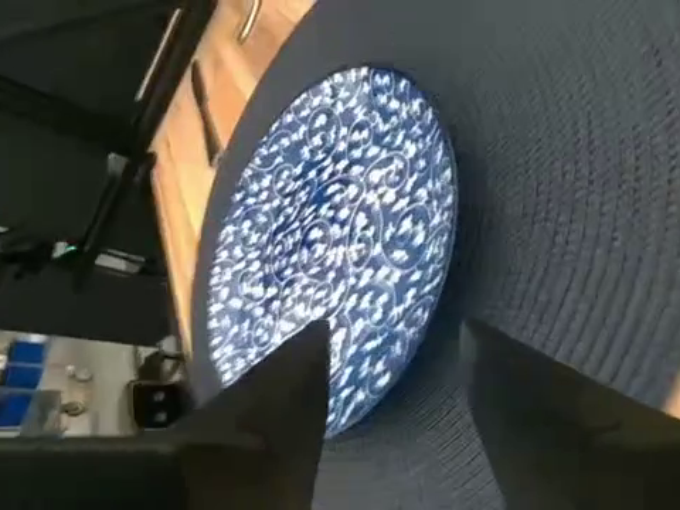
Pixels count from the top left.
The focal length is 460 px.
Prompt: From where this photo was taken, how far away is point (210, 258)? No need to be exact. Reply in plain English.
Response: I'd estimate 41 centimetres.

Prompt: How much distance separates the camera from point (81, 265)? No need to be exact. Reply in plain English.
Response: Depth: 71 centimetres.

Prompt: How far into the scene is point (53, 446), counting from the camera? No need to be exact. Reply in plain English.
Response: Its depth is about 3 centimetres.

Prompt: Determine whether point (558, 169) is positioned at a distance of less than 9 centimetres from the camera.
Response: No

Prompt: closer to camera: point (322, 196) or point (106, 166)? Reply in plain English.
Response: Point (322, 196) sits closer.

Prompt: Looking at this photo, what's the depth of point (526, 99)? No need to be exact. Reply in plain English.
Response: Close to 20 centimetres.

